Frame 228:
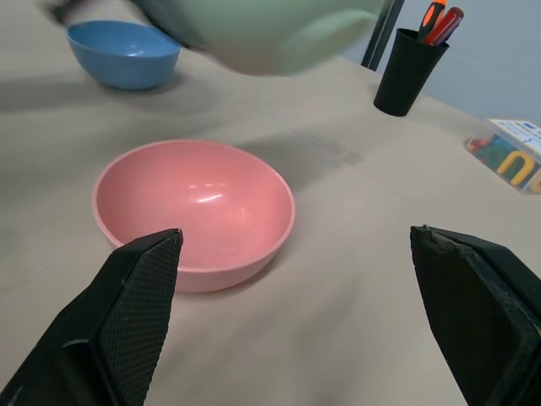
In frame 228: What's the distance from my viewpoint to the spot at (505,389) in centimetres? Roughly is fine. 6
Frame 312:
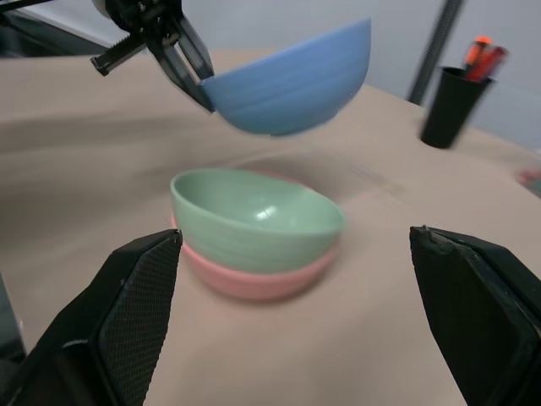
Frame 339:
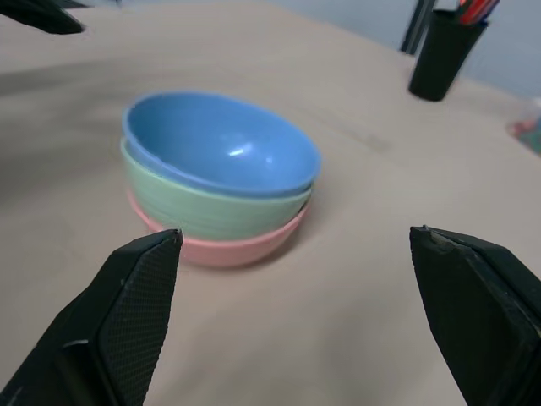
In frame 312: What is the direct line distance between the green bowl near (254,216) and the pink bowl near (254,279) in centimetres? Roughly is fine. 10
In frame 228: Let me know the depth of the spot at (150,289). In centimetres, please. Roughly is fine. 8
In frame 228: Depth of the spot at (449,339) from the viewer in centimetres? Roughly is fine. 8
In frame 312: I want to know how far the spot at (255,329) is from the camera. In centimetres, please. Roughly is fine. 24
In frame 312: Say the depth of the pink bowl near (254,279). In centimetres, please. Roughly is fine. 22
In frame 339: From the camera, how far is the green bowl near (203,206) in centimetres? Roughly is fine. 19
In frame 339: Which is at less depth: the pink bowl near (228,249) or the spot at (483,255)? spot at (483,255)
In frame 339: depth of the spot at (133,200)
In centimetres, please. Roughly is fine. 22
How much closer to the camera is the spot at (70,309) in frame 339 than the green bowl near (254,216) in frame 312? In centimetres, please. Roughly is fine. 25
